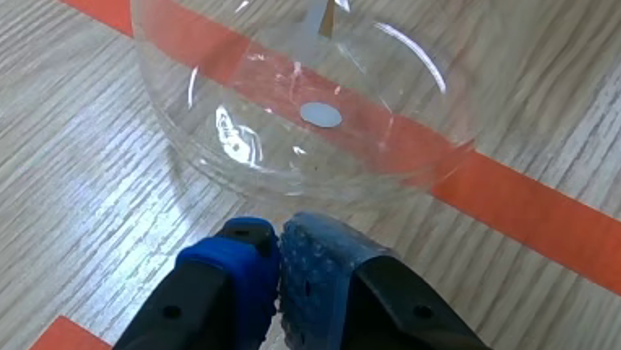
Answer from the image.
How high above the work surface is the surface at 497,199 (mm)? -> About 0 millimetres.
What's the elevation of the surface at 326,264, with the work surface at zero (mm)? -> About 45 millimetres.
